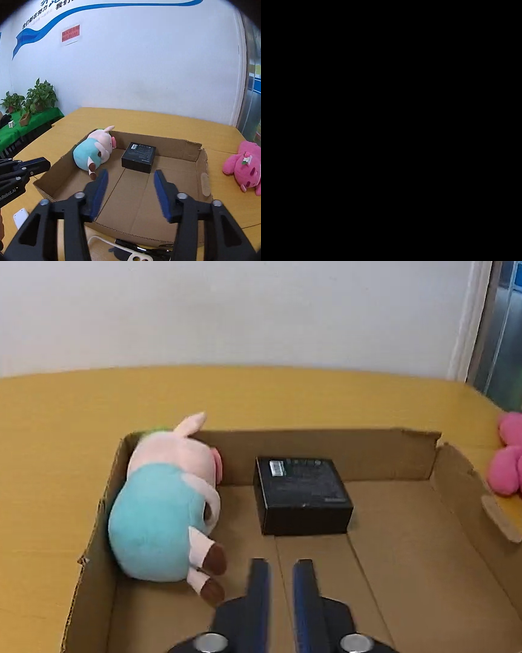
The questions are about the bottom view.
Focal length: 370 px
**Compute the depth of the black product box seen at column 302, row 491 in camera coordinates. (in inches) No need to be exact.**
16 inches

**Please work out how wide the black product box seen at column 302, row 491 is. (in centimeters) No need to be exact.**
11 centimeters

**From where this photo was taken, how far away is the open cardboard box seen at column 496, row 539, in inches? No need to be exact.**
16 inches

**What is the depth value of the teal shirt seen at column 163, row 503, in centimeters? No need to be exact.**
30 centimeters

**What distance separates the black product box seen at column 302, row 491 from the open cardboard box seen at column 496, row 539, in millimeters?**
248 millimeters

